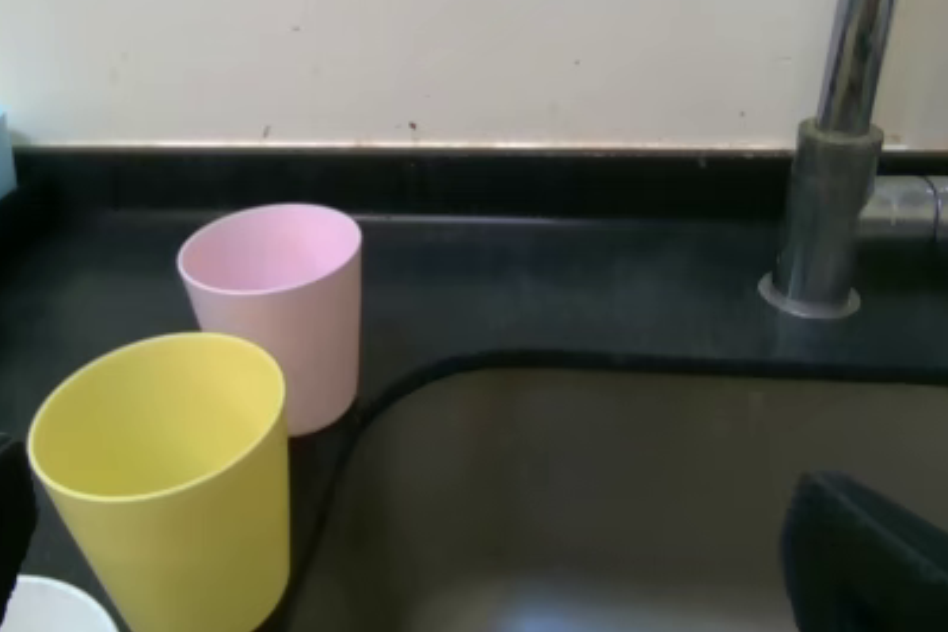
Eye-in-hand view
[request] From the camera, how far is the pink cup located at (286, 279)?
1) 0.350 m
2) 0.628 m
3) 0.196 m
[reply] 1
